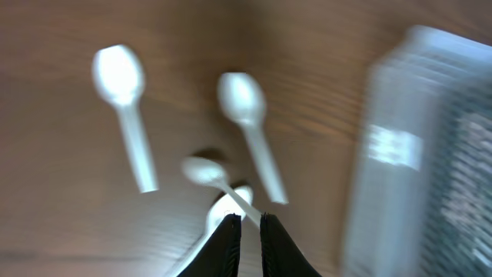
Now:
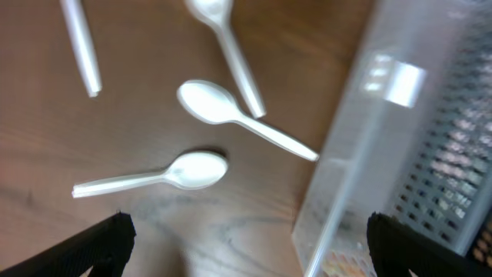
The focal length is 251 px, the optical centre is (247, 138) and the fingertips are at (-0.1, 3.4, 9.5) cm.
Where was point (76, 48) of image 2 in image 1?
[131, 155]
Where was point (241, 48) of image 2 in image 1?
[268, 145]
